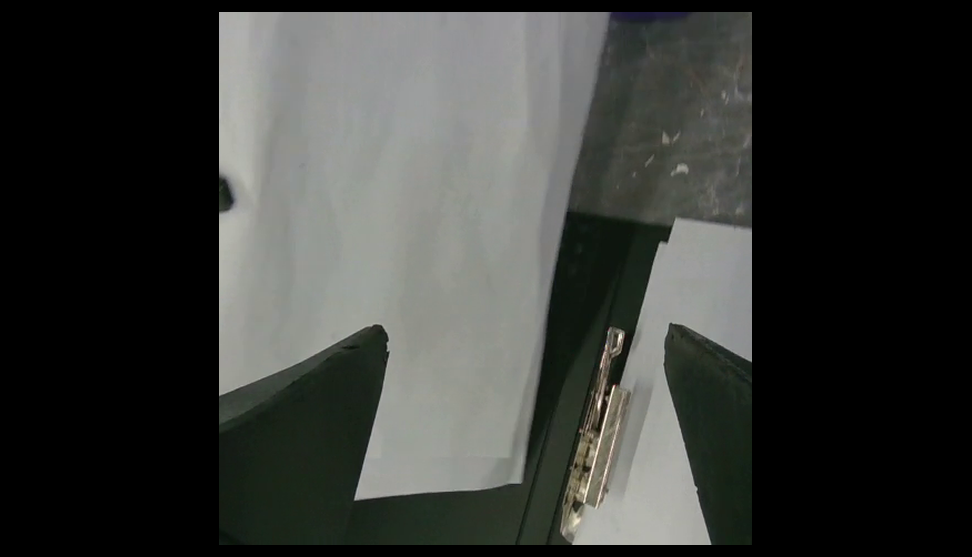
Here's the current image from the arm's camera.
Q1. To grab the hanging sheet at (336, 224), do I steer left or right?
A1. left

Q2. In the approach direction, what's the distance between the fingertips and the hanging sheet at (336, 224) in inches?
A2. 3.1 inches

